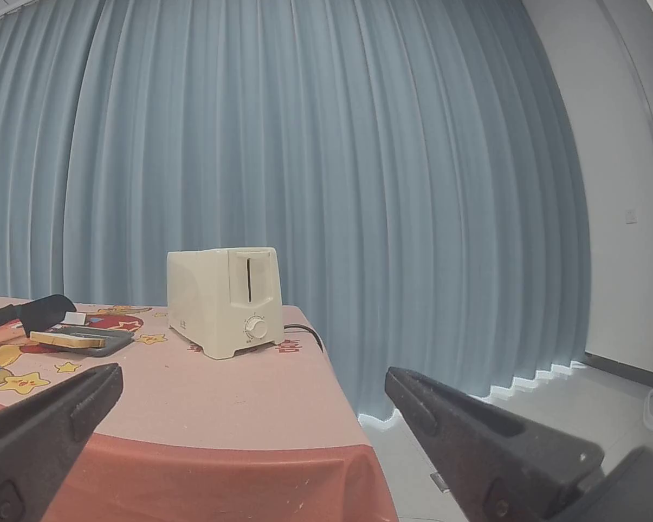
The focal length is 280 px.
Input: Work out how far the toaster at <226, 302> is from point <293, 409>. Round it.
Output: It comes to 7 inches.
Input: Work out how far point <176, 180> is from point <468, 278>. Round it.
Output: It comes to 61 inches.
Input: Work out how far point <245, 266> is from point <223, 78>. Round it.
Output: It comes to 49 inches.
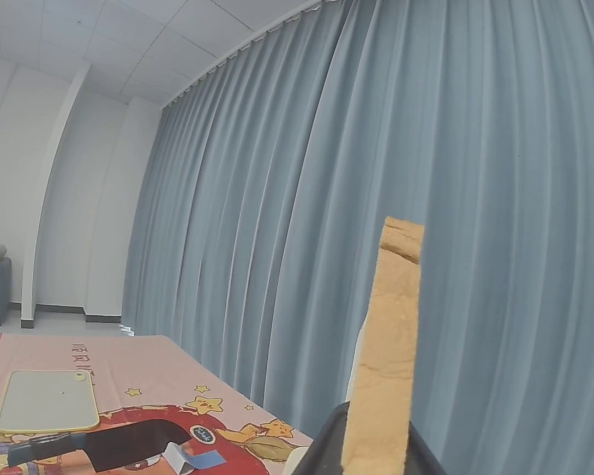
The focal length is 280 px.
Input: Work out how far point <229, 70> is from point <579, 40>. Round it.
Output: It comes to 99 inches.
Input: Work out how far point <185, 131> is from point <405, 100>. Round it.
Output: It comes to 93 inches.
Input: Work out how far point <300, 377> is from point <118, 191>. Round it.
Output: It comes to 137 inches.
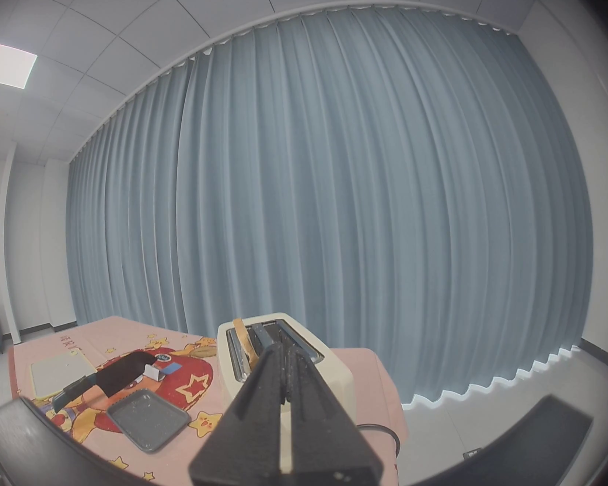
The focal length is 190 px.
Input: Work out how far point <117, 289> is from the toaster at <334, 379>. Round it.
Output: It comes to 88 inches.
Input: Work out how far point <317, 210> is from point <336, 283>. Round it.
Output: It comes to 15 inches.
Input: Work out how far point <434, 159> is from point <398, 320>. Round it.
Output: It comes to 35 inches.
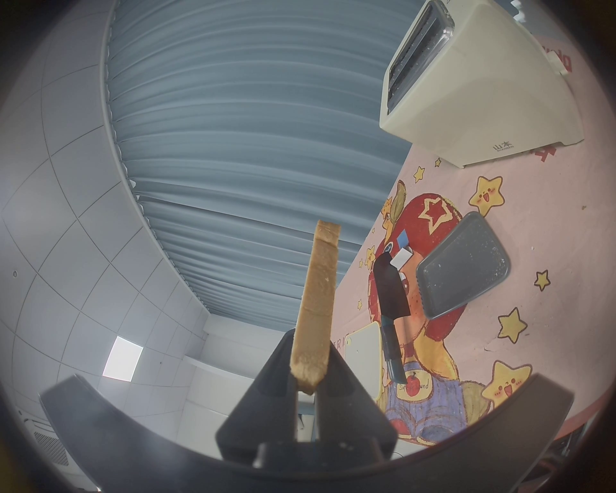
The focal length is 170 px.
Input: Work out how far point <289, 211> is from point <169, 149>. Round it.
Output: It comes to 41 inches.
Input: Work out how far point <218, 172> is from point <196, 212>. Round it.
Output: It comes to 18 inches.
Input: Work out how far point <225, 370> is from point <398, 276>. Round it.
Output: It comes to 140 inches.
